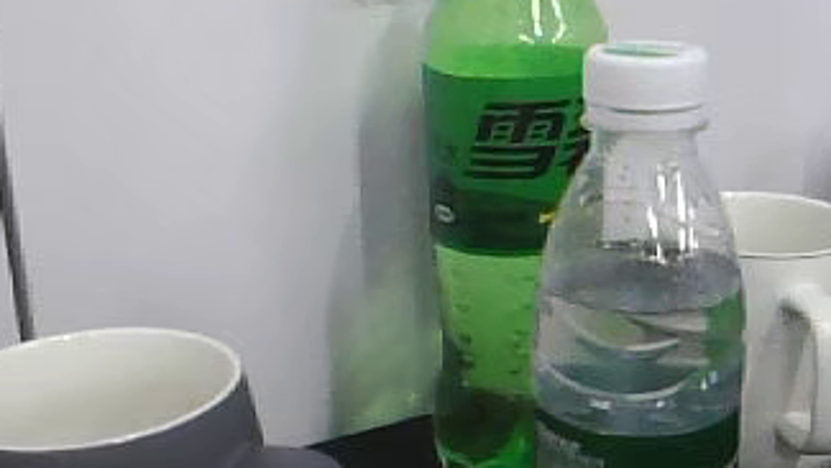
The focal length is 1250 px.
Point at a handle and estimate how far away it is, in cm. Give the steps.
Pixel: (824, 428)
Endpoints: (815, 454), (822, 290)
Apparent size = sqrt((822 - 815)^2 + (454 - 290)^2) = 164 px
Real size: about 5.4 cm
Depth = focal length * real size / apparent size = 1250 * 5.4 / 164 = 41.2 cm
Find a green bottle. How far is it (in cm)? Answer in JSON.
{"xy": [517, 19], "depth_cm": 38.7}
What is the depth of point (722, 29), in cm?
53.9
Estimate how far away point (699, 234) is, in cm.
31.4
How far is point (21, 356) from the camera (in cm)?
35.0
